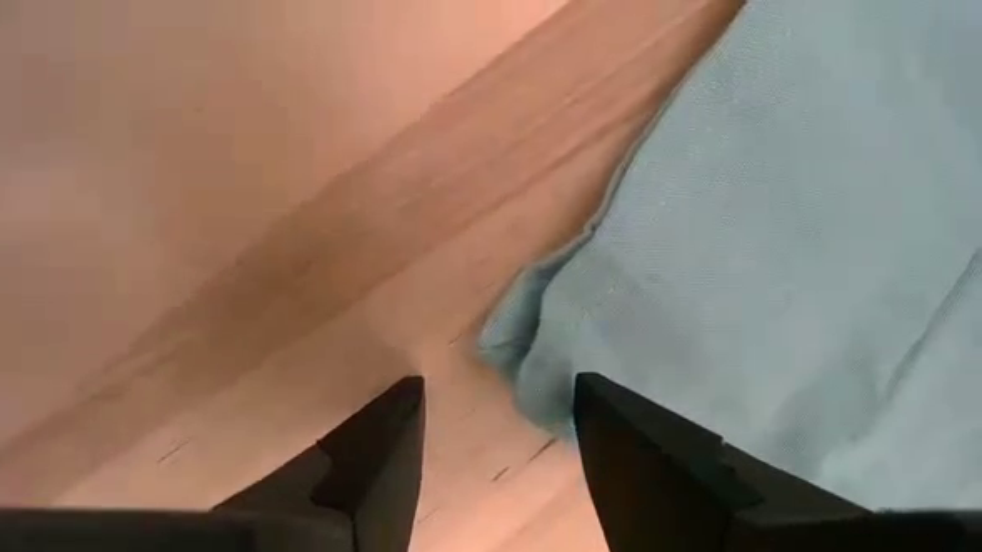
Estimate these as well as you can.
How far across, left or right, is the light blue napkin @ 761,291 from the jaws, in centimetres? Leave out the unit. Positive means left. -6.3
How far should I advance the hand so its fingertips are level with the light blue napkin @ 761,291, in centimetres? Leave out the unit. 2.5
